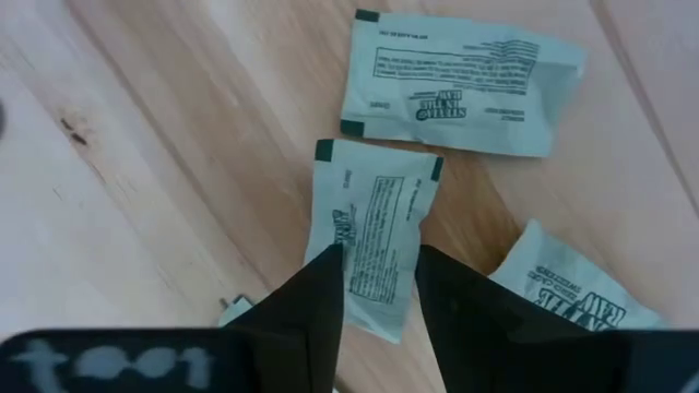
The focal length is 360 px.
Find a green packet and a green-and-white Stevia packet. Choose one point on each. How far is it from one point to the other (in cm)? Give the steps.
Green packet: pixel (462, 83), depth ≈ 9.1 cm
Green-and-white Stevia packet: pixel (375, 181), depth ≈ 9.7 cm
Gap across the image ≈ 3.4 cm
Depth gap = 9.7 - 9.1 = 0.6 cm
Total distance = √(gap across the image² + depth gap²) = √(3.4² + 0.6²) = 3.5 cm
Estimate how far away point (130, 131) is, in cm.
10.5
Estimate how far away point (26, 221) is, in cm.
11.4
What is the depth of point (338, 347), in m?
0.09
